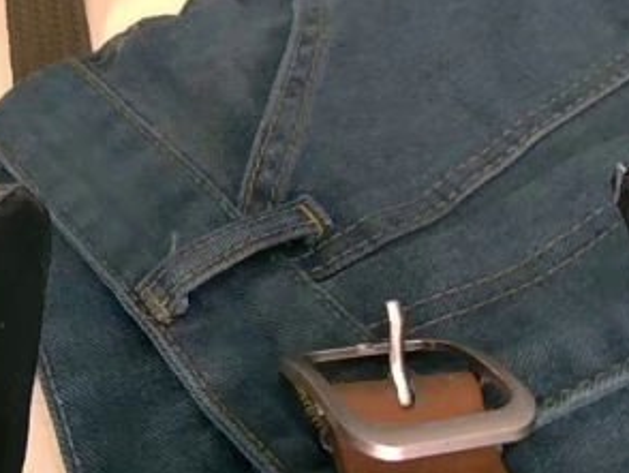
- How much deeper does point (73, 35) sit in the image than point (535, 388)?
- ~11.8 centimeters
- What distance is point (73, 461) from the camera at?
- ~19.6 centimeters
- How much deeper does point (388, 105) sit in the image than the buckle @ (407, 401)?
- ~8.7 centimeters
- how far point (572, 5) from the buckle @ (407, 401)
- ~16.5 centimeters
- How far away does point (565, 11) sit from the point where this was shot?
- ~27.3 centimeters
